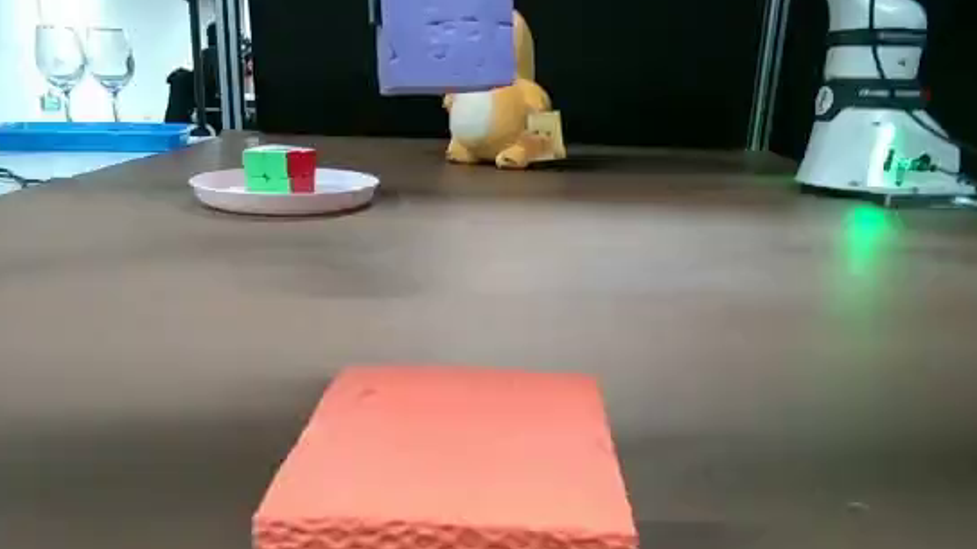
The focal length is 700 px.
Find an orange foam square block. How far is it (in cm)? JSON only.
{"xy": [446, 530], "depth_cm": 10.5}
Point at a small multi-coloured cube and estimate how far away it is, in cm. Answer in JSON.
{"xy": [273, 169], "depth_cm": 66.4}
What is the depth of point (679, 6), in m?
1.479
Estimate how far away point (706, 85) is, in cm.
153.4
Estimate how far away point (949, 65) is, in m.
0.939
